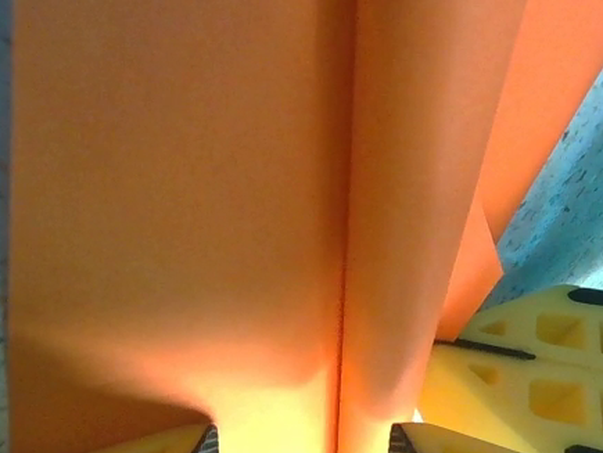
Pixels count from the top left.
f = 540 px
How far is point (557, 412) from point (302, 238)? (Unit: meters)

0.075 m

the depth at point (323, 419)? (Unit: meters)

Looks like 0.106 m.

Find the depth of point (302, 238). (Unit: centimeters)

Depth: 7.4 cm.

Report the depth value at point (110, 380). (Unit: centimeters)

About 6.8 cm.

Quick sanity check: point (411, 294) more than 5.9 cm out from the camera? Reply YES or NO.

YES

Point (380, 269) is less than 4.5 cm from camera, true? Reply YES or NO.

NO

